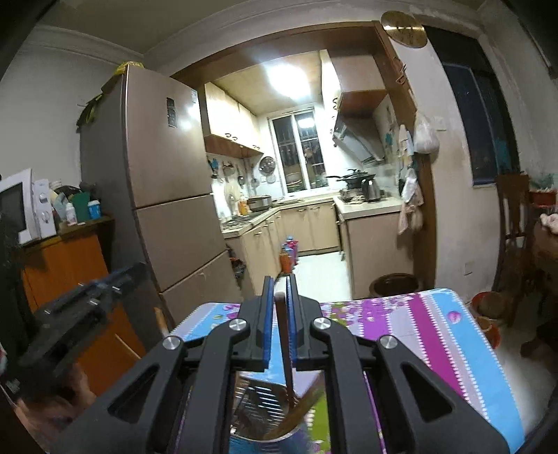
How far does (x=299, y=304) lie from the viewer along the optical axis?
0.094 meters

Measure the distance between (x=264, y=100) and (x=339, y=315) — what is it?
299.5 centimetres

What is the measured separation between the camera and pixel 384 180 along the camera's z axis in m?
2.063

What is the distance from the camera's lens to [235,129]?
2.260 metres

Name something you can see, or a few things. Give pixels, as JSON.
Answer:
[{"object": "brown chopstick", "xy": [283, 335]}]

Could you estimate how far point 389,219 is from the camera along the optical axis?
140.3cm

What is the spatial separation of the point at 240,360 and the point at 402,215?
1466mm

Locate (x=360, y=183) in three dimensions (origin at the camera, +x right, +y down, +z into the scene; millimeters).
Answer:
(751, -444, 1889)

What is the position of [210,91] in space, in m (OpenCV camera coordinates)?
(-0.705, -1.395, 1.726)

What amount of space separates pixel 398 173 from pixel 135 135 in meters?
1.853

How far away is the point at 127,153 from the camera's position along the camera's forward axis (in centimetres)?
64.3

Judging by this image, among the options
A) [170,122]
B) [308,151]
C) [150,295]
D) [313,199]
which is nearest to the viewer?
[150,295]

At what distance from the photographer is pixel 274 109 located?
306.1 centimetres

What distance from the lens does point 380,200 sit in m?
1.730

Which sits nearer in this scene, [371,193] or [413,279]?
[413,279]

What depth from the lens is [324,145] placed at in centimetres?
321.7

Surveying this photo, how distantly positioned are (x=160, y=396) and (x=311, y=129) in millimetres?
3663

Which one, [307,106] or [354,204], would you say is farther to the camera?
[307,106]
